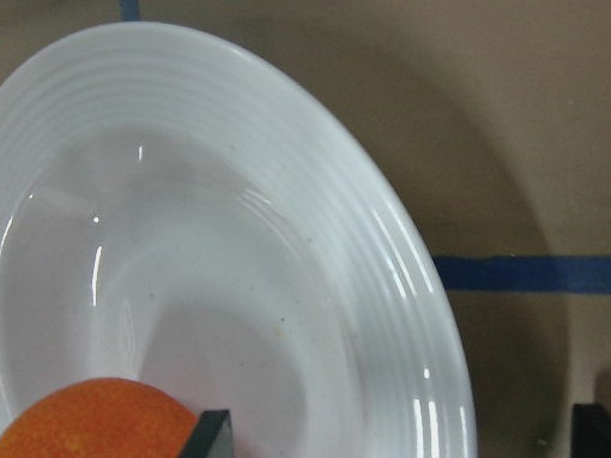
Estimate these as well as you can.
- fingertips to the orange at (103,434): 9cm
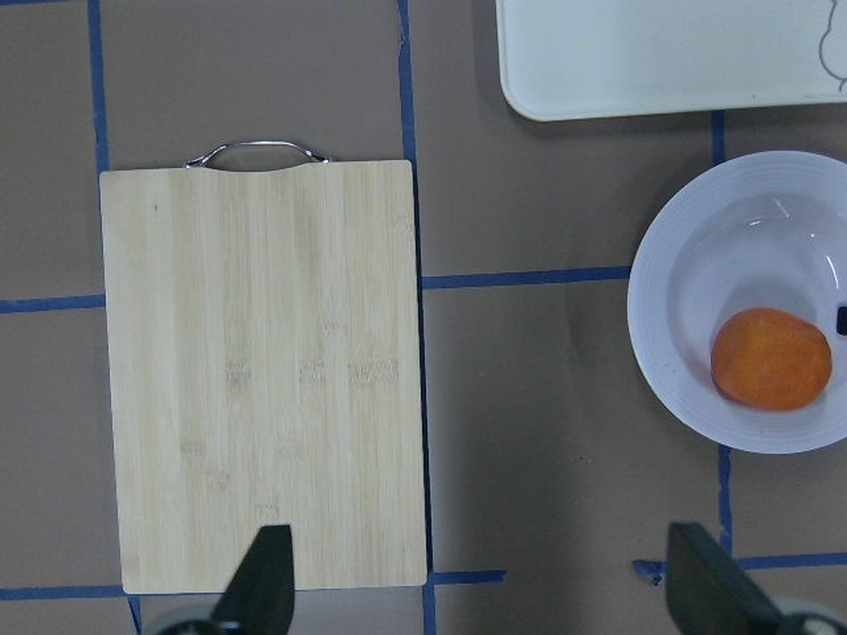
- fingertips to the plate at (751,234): 41cm
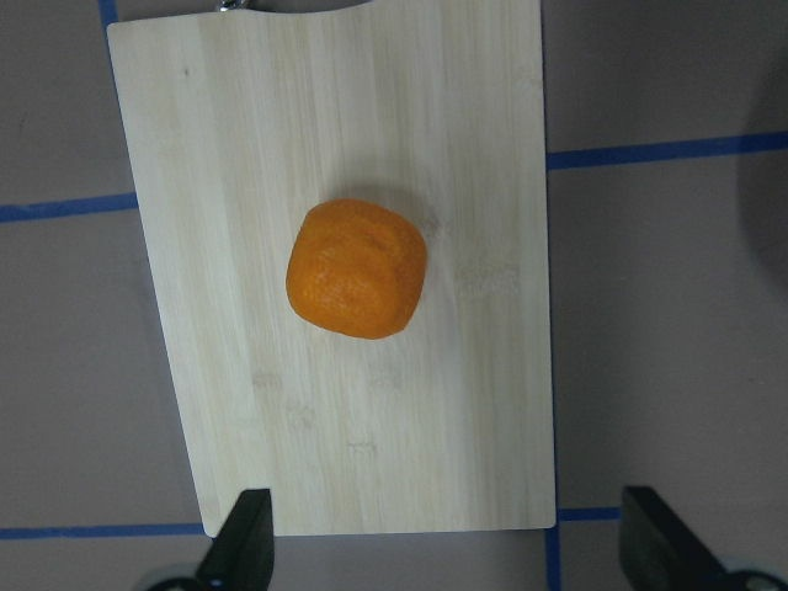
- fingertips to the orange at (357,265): 14cm
